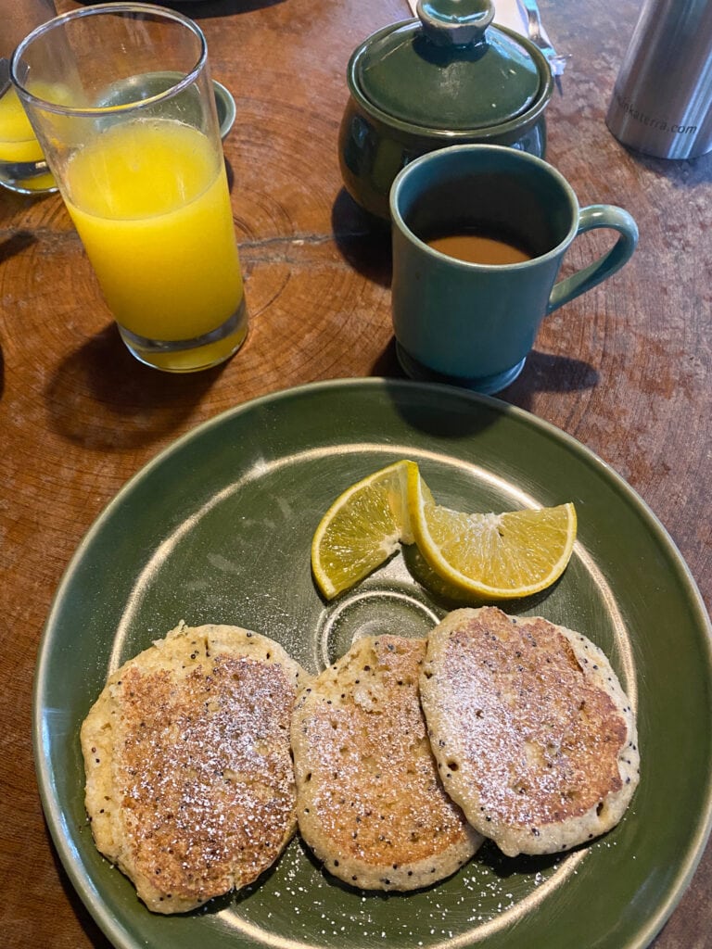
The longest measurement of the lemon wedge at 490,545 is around 0.061 metres.
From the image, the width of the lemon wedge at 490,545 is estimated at 0.033 metres.
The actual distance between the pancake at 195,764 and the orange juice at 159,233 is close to 0.199 metres.
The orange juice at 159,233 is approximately 0.058 metres in width.
